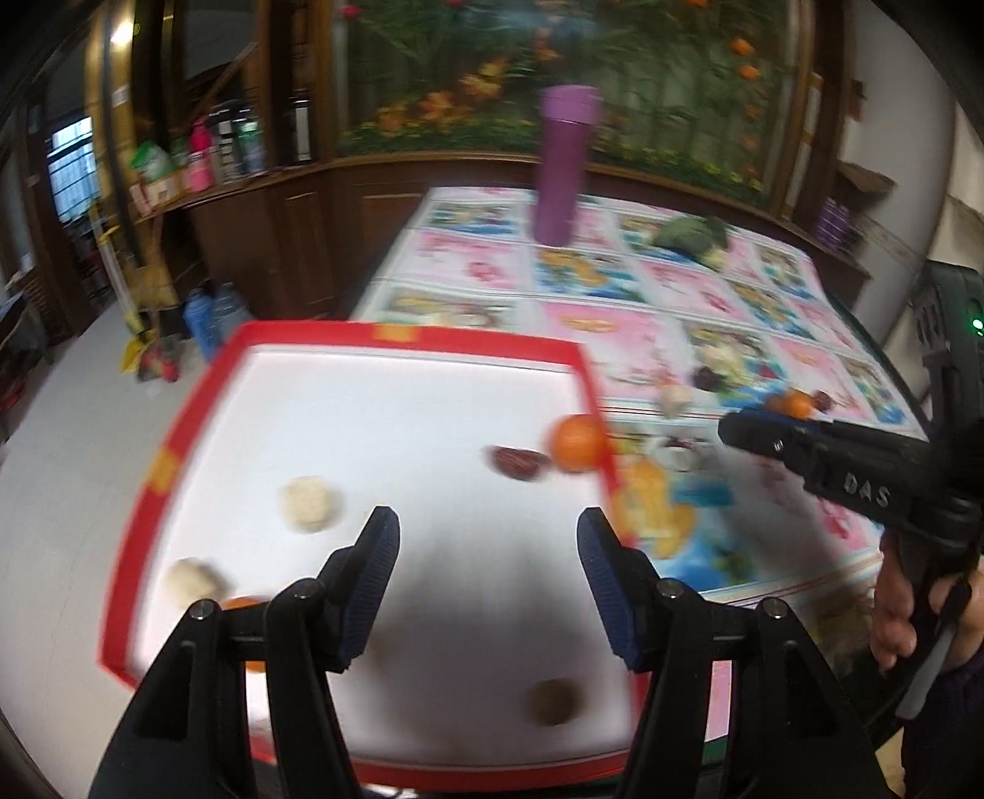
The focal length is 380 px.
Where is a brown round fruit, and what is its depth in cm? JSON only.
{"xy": [554, 701], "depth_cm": 12.1}
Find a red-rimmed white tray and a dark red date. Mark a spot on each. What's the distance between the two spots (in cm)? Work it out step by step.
Red-rimmed white tray: pixel (400, 335), depth ≈ 26.1 cm
Dark red date: pixel (517, 463), depth ≈ 20.9 cm
Difference across the image ≈ 11.4 cm
Depth difference = 26.1 − 20.9 = 5.2 cm
Distance = √(difference across the image² + depth difference²) = √(11.4² + 5.2²) = 12.5 cm
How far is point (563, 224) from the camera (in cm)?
44.0
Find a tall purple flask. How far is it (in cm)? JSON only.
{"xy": [563, 163], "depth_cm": 37.9}
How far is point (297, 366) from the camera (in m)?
0.255
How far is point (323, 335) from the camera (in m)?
0.258
